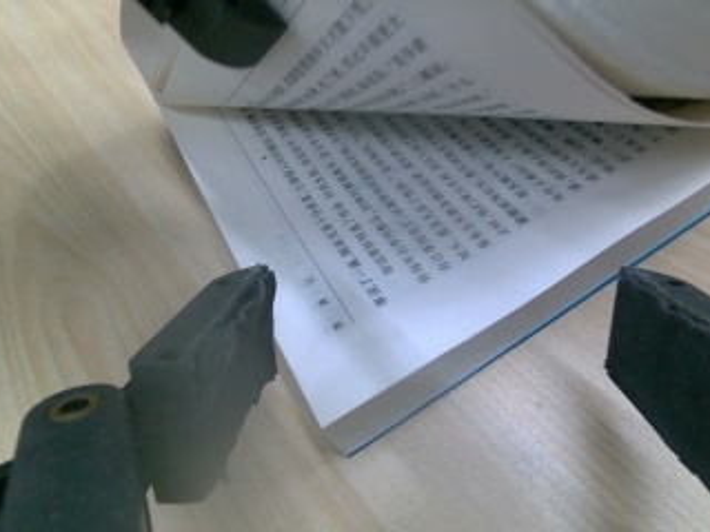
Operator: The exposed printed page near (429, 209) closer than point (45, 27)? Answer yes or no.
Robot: Yes.
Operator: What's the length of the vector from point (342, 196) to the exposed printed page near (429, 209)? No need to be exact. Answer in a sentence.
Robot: From point (342, 196) to the exposed printed page near (429, 209) it is 3 cm.
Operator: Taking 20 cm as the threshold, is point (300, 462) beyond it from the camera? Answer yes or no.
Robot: No.
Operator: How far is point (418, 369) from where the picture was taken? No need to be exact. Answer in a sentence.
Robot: The camera is separated from point (418, 369) by 12 cm.
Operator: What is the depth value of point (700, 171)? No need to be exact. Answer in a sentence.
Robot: The z-distance from the camera to point (700, 171) is 14 cm.
